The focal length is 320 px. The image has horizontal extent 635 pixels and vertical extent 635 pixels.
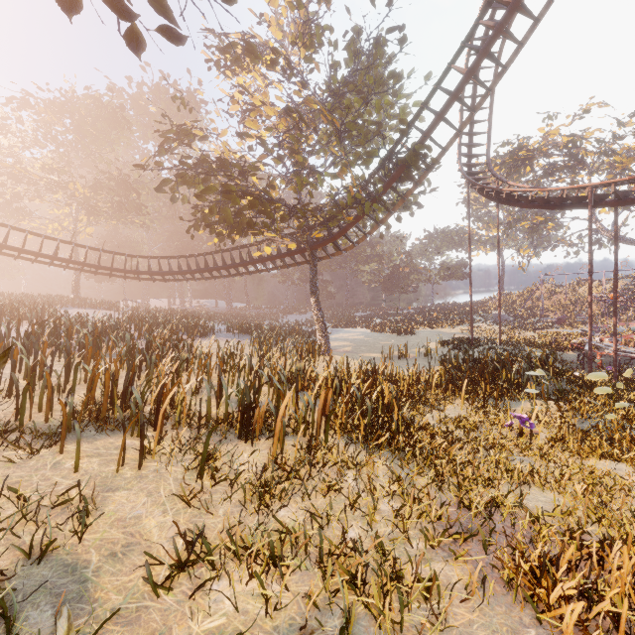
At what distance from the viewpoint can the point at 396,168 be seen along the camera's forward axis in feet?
51.8

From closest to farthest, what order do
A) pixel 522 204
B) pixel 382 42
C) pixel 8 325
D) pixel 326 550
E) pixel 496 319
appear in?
pixel 326 550, pixel 8 325, pixel 382 42, pixel 522 204, pixel 496 319

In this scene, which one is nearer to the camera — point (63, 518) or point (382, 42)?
point (63, 518)

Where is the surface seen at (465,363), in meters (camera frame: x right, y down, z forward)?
(7.84, 2.44, 16.78)

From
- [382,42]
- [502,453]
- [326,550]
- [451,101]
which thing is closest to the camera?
[326,550]

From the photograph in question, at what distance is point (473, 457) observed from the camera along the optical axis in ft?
22.1

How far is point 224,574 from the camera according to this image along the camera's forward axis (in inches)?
122

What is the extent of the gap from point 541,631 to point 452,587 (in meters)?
0.74

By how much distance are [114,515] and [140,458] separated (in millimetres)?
1071

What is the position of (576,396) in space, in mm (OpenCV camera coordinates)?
(8785, 2671, 10750)

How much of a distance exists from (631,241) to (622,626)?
2351 inches

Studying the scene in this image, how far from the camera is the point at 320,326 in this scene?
68.3ft

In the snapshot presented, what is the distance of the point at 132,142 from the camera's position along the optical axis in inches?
2094

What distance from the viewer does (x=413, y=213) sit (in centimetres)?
2469

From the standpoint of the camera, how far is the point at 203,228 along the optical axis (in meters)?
21.5

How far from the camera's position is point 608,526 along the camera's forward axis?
4.68 m

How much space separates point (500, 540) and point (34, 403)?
29.2 feet

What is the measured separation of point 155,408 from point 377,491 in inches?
187

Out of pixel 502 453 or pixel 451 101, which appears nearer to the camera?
pixel 502 453

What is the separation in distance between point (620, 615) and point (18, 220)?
184 feet

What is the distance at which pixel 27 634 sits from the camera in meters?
2.36

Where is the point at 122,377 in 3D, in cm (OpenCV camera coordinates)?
(-593, 183, 966)

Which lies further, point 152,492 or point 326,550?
point 152,492
